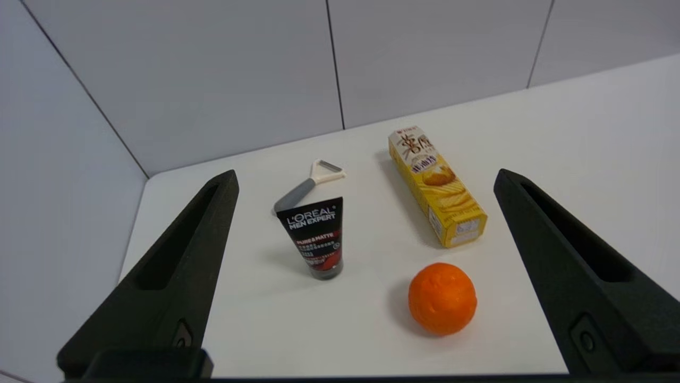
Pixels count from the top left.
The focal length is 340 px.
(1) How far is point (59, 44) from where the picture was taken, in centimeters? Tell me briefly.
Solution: Depth: 48.7 centimeters.
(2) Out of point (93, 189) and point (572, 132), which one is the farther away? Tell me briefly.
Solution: Point (572, 132), it's more distant.
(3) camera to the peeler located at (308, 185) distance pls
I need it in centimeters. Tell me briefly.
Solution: Somewhere near 58.7 centimeters.
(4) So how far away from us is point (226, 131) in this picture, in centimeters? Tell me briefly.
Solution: Around 64.2 centimeters.
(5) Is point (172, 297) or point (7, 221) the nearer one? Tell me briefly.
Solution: That would be point (172, 297).
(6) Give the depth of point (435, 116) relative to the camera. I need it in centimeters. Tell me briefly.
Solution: 69.6 centimeters or so.
